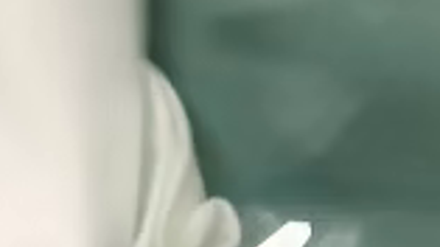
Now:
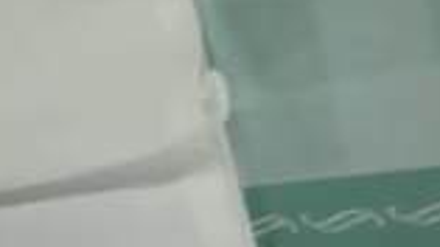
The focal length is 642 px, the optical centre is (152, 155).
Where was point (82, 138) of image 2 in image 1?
out of view
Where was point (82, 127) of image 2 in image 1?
out of view
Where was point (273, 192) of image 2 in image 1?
out of view
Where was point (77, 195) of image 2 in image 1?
out of view
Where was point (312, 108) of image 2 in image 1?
out of view
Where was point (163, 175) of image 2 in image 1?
out of view
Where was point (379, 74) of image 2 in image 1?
out of view
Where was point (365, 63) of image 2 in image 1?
out of view
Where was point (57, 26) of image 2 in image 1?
out of view
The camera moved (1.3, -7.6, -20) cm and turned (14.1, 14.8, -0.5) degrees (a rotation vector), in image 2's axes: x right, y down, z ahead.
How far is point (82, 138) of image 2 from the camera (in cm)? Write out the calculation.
Match in image 1: out of view, so can't triangulate
Depth ≈ 31.3 cm
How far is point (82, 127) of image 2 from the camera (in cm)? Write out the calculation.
Match in image 1: out of view, so can't triangulate
Depth ≈ 31.1 cm
